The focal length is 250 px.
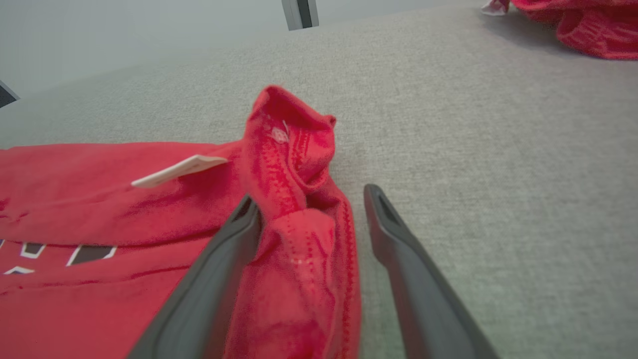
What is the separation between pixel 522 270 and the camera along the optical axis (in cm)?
8.8

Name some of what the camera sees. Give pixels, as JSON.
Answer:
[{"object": "bunched red hem", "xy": [294, 149]}]

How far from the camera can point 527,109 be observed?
0.14m

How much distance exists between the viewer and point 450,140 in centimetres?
13.0

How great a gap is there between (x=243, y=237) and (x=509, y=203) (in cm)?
11.0

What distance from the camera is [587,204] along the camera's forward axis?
9.8 cm

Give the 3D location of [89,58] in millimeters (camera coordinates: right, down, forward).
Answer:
(-665, -343, 681)

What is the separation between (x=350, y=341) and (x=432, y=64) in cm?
18.8

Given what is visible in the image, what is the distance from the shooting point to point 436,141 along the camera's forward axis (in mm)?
131

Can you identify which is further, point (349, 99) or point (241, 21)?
point (241, 21)

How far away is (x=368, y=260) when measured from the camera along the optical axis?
0.10 metres

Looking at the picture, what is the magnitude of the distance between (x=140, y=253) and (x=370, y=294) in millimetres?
112

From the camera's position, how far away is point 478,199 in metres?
0.11

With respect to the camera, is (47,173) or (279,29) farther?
(279,29)

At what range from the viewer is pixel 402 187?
117 millimetres

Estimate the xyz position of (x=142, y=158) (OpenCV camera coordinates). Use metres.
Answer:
(-0.113, -0.012, 0.155)

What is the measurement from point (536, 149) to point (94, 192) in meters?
0.25

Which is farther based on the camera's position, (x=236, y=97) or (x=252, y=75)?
(x=252, y=75)
